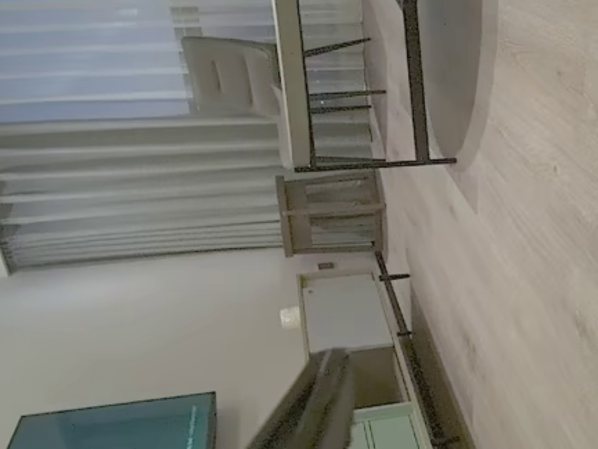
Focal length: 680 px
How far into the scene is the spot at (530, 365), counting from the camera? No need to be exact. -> about 5 ft
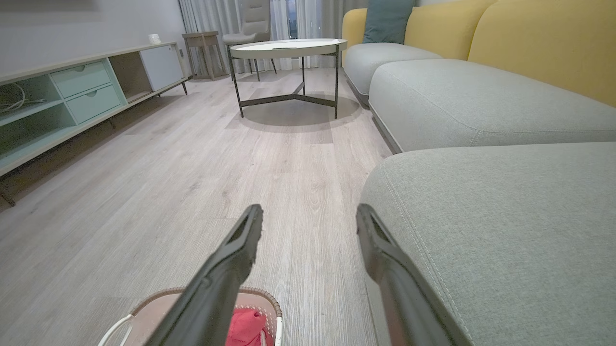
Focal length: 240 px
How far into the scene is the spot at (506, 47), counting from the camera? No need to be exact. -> about 4 ft
